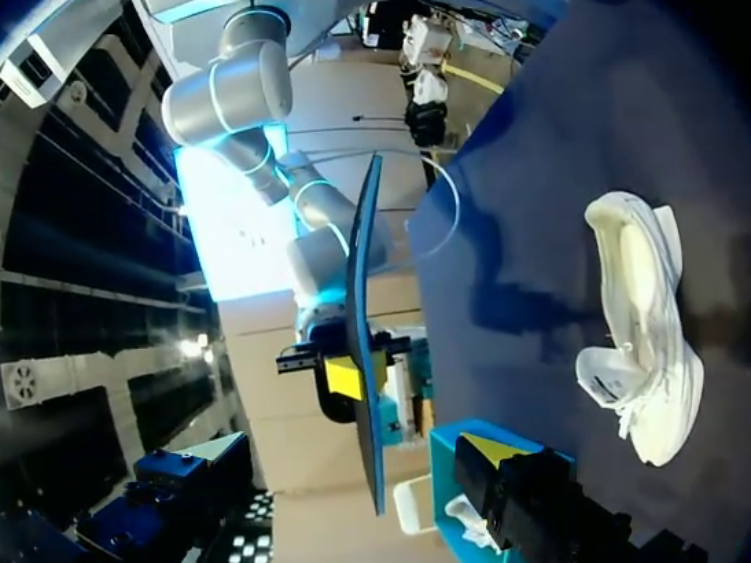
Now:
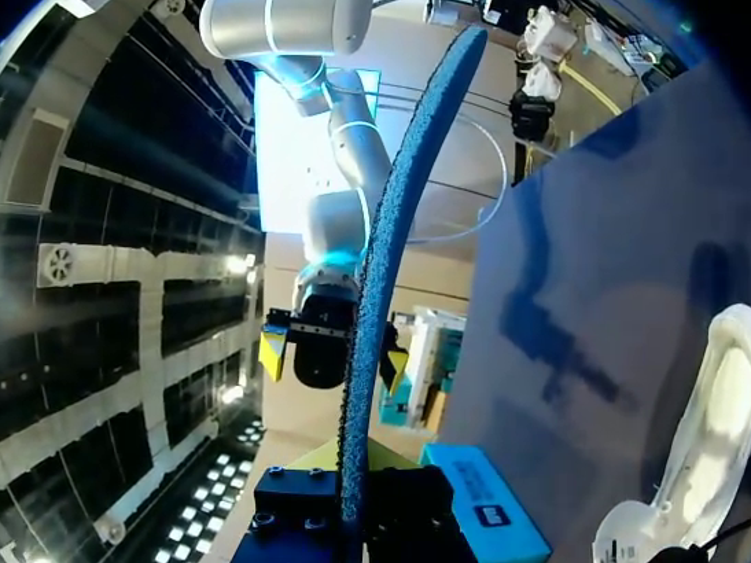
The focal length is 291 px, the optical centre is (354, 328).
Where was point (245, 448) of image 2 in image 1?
[256, 524]
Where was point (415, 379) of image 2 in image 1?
[397, 398]
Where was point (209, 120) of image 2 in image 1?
[129, 209]
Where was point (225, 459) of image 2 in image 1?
[241, 540]
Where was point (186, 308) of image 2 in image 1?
[155, 402]
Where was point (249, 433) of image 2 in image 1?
[255, 509]
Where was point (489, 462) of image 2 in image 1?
[491, 424]
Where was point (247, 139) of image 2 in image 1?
[169, 220]
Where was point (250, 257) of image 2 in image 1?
[202, 337]
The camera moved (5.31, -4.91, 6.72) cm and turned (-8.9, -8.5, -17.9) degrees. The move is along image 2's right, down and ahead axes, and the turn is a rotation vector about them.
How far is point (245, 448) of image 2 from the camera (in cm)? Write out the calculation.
Same point in image 1: (256, 524)
Lens distortion: too large to triangulate
Depth ≈ 579.9 cm
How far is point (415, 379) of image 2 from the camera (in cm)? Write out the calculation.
Same point in image 1: (397, 398)
Lens distortion: small
Corrected for the turn = (397, 398) rotated by (8.9, 8.5, 17.9) degrees = (423, 370)
Parallax in y = 370 - 379 = -9 px, too small to triangulate
Depth ≈ 174.5 cm
